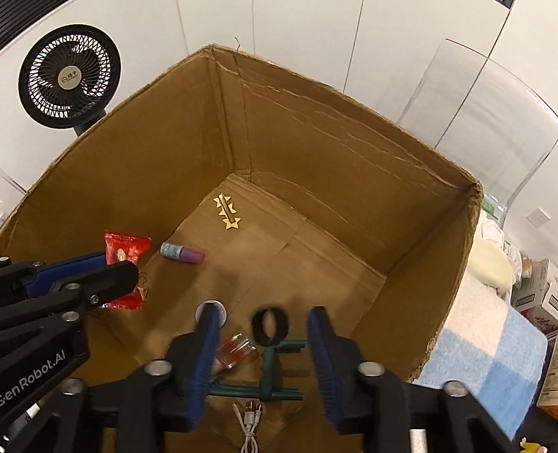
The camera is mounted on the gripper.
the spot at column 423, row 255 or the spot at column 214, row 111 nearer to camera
The spot at column 423, row 255 is nearer.

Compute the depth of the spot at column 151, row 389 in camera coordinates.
The camera is 6.1 cm from the spot at column 151, row 389.

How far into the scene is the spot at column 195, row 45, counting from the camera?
Its depth is about 123.1 cm.

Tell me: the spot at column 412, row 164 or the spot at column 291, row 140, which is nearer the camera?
The closer one is the spot at column 412, row 164.

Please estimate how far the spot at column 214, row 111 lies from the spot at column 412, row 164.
About 21.6 cm apart.

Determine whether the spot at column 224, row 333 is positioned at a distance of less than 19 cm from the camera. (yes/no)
no

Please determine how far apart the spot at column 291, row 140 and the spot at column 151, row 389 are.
27.5 cm or so.

